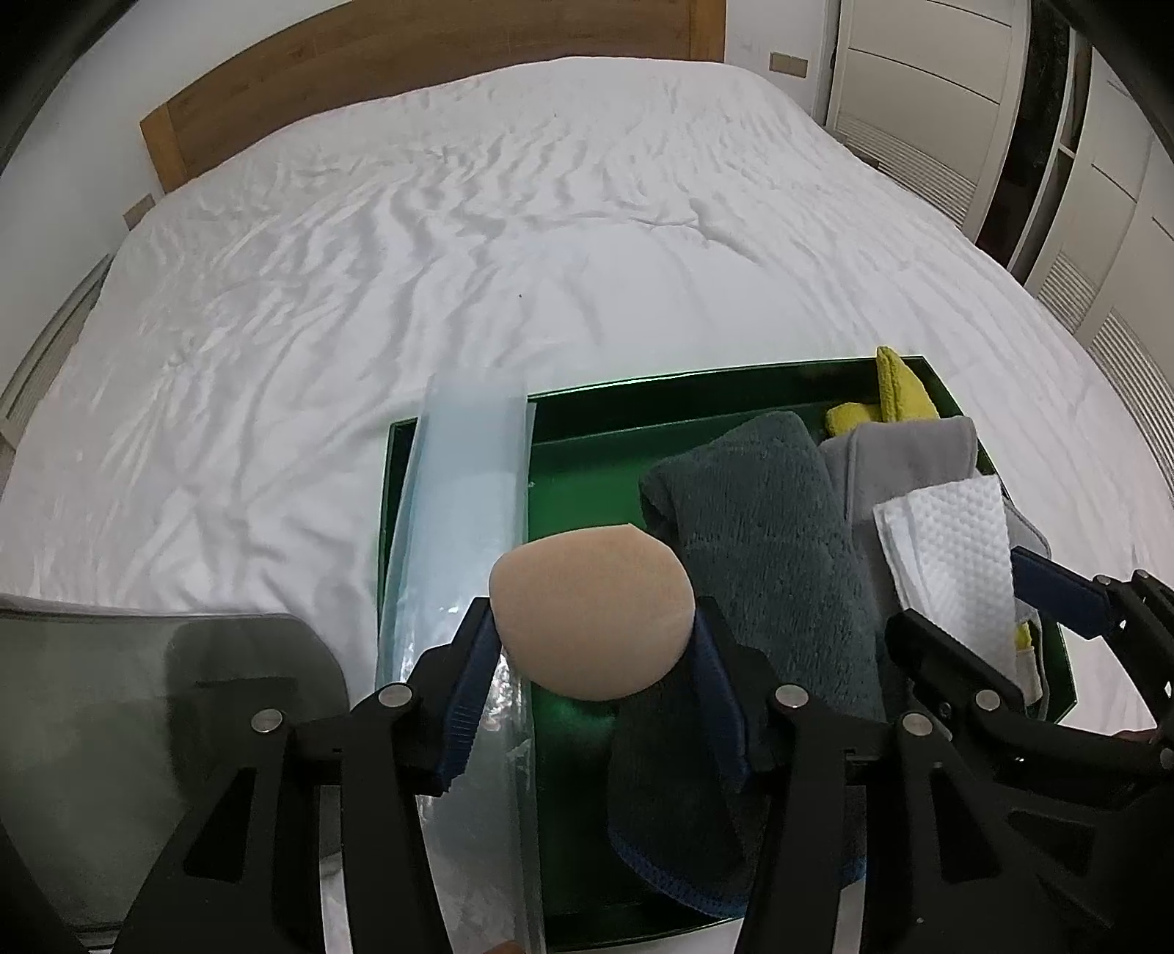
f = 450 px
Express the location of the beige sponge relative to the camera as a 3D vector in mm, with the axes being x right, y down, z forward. [2, 26, 103]
